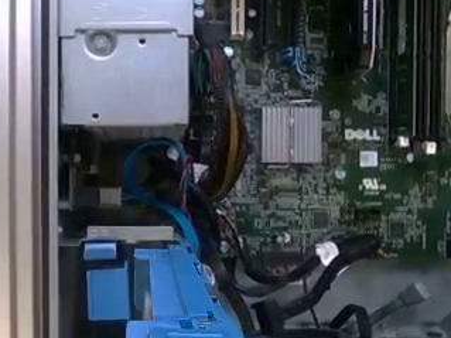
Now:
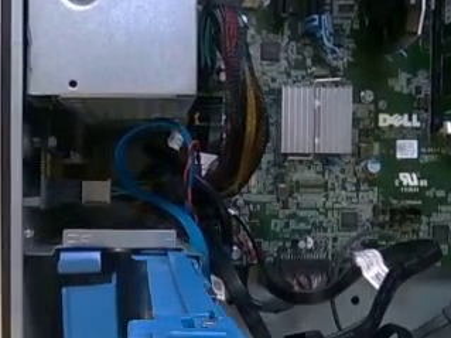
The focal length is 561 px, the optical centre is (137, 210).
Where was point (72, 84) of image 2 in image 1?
[95, 116]
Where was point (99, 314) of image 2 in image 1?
[115, 291]
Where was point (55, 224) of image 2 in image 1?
[78, 221]
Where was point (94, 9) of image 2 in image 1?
[111, 59]
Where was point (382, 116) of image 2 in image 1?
[347, 131]
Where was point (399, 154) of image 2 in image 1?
[362, 163]
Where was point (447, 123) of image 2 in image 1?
[400, 138]
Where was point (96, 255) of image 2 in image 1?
[113, 246]
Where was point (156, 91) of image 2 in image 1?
[158, 121]
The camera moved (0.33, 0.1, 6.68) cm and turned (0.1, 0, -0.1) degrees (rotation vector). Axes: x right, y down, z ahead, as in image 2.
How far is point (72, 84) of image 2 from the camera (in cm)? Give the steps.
Match in image 1: (95, 116)
Lens distortion: small
With the camera's turn undone = (95, 116) rotated by (-0.1, 0, 0.1) degrees = (95, 117)
Parallax in y = 117 - 84 = 33 px
Pixels from centre = 117 - 210 = -93 px
Depth = (focal length × move down - pixels from centre × move ahead) / parallax = (561 × 0.1 - (-93) × 6.68) / 33 = (56.1 - (-621.24)) / 33 = 677.34 / 33 = 20.5 cm
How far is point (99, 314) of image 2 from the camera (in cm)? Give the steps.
Match in image 1: (115, 291)
Lens distortion: small
With the camera's turn undone = (115, 291) rotated by (-0.1, 0, 0.1) degrees = (115, 292)
Parallax in y = 292 - 314 = -22 px
Pixels from centre = 292 - 210 = 82 px
Depth = (focal length × move down - pixels from centre × move ahead) / parallax = (561 × 0.1 - 82 × 6.68) / (-22) = (56.1 - 547.76) / (-22) = -491.66 / (-22) = 22.3 cm
